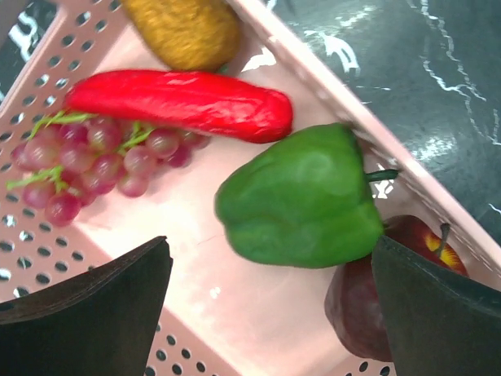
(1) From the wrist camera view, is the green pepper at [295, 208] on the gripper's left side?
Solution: no
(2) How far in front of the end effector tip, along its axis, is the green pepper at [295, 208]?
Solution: 0.025 meters
